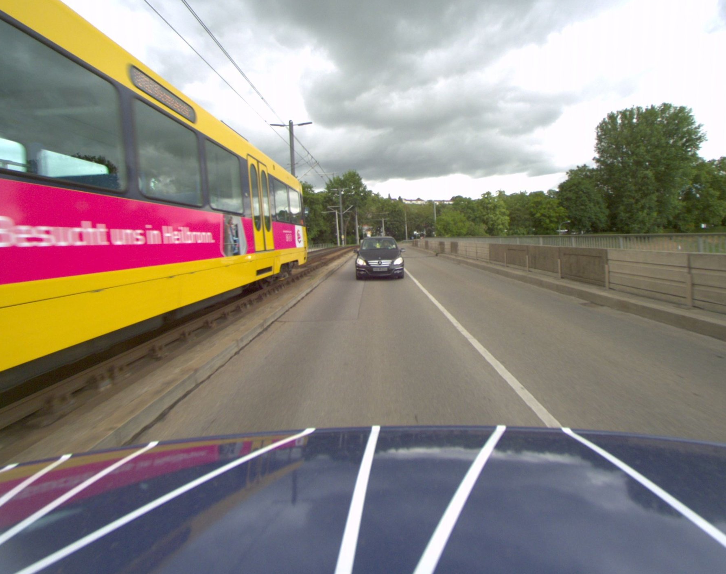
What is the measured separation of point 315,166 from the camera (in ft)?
81.2

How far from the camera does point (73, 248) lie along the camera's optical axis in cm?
319

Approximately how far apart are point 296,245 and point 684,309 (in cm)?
938

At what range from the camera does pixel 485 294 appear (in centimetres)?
1070

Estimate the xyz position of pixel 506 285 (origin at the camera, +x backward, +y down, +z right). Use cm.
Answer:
(-1226, -9, 482)

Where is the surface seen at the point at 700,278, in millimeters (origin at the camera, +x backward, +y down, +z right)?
(-5539, -140, 5222)

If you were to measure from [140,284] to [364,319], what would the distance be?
4.56 meters

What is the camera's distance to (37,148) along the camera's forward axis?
549cm

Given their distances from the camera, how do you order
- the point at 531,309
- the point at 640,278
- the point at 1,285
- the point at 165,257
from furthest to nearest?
the point at 531,309 → the point at 640,278 → the point at 165,257 → the point at 1,285

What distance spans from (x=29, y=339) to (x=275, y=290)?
8.12 metres

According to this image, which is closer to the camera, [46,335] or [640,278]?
[46,335]

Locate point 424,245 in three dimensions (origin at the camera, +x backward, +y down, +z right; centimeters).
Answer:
(-3815, -438, 653)

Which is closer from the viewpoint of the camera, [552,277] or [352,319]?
[352,319]

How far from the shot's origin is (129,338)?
398 cm

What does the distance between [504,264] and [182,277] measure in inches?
486

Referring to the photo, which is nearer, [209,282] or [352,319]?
[209,282]

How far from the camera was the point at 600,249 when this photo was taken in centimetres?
1047

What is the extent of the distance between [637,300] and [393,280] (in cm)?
871

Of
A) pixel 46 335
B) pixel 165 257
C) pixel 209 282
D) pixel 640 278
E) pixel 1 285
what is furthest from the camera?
pixel 640 278

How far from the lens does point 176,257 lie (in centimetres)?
472

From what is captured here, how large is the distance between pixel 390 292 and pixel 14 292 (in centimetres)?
951

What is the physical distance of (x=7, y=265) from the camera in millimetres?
2633

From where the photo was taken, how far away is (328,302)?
977cm
